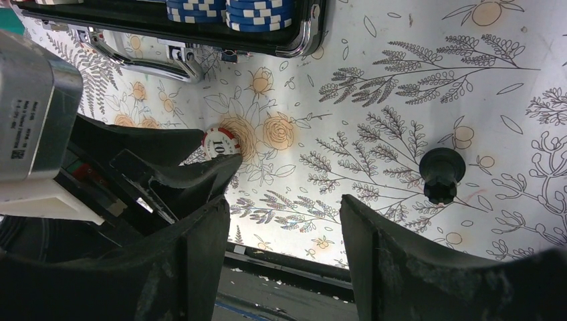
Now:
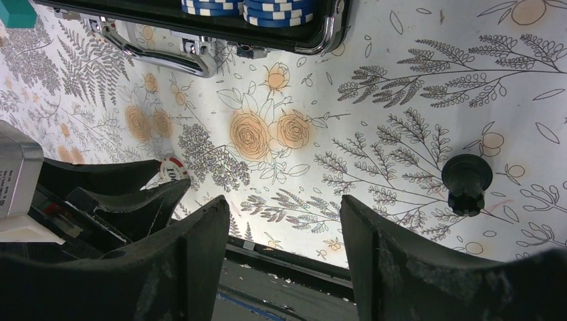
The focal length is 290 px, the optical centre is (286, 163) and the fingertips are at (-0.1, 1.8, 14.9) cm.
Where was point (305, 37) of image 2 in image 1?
[284, 41]
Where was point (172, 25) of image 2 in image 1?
[158, 33]
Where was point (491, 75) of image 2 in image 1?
[458, 73]
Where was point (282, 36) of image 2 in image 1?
[263, 40]
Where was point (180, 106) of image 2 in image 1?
[168, 113]
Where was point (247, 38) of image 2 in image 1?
[231, 43]
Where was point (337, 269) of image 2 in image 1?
[326, 268]
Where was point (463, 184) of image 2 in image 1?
[437, 174]
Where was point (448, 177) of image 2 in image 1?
[424, 170]
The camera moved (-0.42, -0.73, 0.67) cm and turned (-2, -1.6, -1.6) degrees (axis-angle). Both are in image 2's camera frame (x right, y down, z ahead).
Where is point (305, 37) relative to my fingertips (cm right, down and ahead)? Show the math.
In image 1: (284, 41)
Lens distortion: small
Without the rotation = (284, 41) rotated by (2, 1.6, 1.6) degrees = (296, 29)
Parallax in x = 296 − 305 = -9 px, too small to triangulate
Depth by eye ≈ 14.4 cm
Right of the camera = (x − centre x) × depth ÷ focal length = (305 − 286) × 14.4 ÷ 290 = 0.9 cm
Down from the camera = (y − centre y) × depth ÷ focal length = (37 − 163) × 14.4 ÷ 290 = -6.3 cm
Offset = (right, down, depth) − fingertips = (0.9, -6.3, 14.4) − (-0.1, 1.8, 14.9) = (1.0, -8.1, -0.5) cm
If I closed now, would that point be between the fingertips? no
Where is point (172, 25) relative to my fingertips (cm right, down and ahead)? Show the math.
In image 1: (158, 33)
Lens distortion: small
Without the rotation = (158, 33) rotated by (2, 1.6, 1.6) degrees = (169, 19)
Parallax in y = 19 − 25 = -6 px, too small to triangulate
Depth by eye ≈ 17.9 cm
Right of the camera ≈ -7.1 cm
Down from the camera ≈ -8.7 cm
Offset = (right, down, depth) − fingertips = (-7.1, -8.7, 17.9) − (-0.1, 1.8, 14.9) = (-7.0, -10.5, 3.0) cm
If I closed now, would that point be between the fingertips? no
